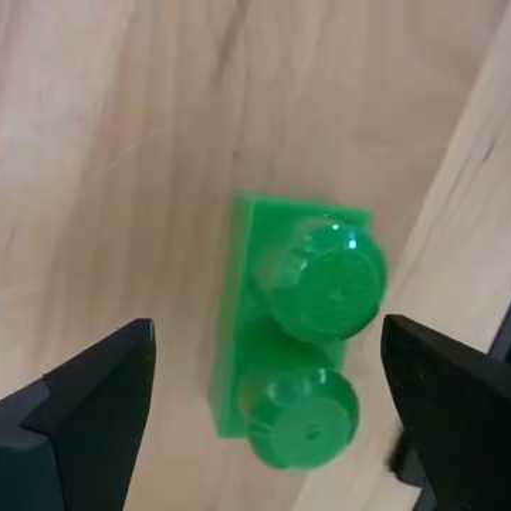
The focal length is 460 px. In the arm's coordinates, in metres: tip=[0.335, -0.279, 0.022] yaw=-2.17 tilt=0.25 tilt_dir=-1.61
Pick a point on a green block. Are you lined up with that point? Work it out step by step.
Green block: pixel (304, 281)
Where the gripper would land: (267, 340)
Offset right in the image ≈ 0.004 m
Offset up in the image ≈ 0.017 m
Image right, in the arm's axes = (cos(yaw), sin(yaw)) = (cos(-2.17), sin(-2.17)) = (-0.564, -0.826)
Image up, in the arm's axes = (-sin(yaw), cos(yaw)) = (0.826, -0.564)
Move = offset right * image right + offset up * image up = 0.004 * (-0.564, -0.826) + 0.017 * (0.826, -0.564) = (0.012, -0.013) m
Target = tip + move = (0.335, -0.279) + (0.012, -0.013) = (0.347, -0.292) m
Distance to move = sqrt(0.012^2 + (-0.013)^2) = 0.018 m
Lined up (within 0.02 m)? 0.018 < 0.02, so yes
